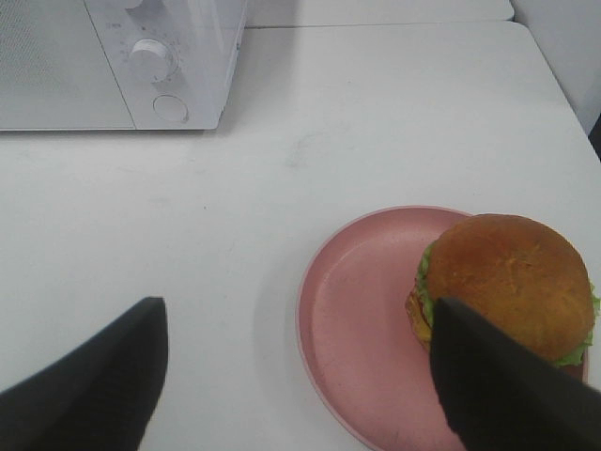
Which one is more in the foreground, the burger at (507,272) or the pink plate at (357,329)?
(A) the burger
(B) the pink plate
A
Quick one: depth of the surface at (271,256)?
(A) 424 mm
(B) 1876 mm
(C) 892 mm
A
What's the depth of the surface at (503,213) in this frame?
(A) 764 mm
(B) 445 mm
B
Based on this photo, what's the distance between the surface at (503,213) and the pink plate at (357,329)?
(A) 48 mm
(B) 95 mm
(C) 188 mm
C
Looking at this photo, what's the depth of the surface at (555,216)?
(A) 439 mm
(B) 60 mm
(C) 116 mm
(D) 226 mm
A
